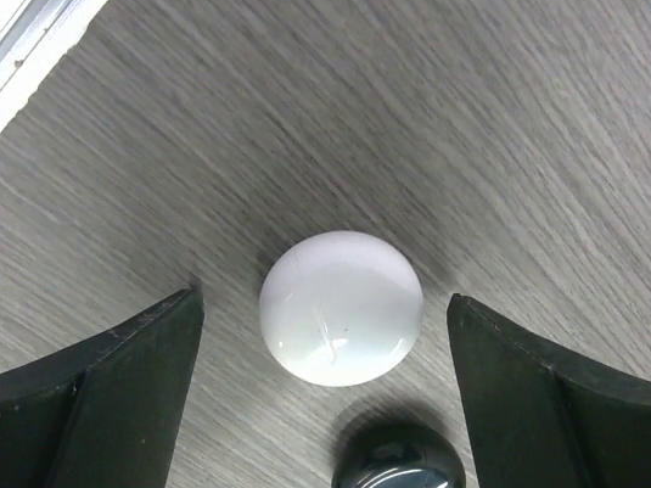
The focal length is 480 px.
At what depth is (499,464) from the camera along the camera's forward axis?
0.338 feet

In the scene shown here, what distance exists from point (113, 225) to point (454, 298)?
102 millimetres

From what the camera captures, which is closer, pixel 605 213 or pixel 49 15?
pixel 49 15

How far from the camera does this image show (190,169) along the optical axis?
132 millimetres

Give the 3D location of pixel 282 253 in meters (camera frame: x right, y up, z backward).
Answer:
(-0.013, -0.003, -0.144)

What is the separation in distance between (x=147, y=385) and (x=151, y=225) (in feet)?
0.17

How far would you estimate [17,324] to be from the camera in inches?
5.74

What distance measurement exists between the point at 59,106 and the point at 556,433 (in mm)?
135

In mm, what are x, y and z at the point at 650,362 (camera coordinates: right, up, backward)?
(120, -44, -173)

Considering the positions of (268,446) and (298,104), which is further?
(268,446)

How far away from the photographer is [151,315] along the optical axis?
117 mm

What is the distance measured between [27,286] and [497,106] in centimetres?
14.6

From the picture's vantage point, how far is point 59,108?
4.86 inches

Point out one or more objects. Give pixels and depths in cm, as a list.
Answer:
- round white case (338, 307): 13.0 cm
- round black case (399, 480): 16.0 cm
- white rail (1, 61): 12.0 cm

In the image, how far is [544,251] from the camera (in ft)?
0.50

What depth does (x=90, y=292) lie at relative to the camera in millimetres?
144

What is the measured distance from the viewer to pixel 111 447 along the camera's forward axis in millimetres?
87
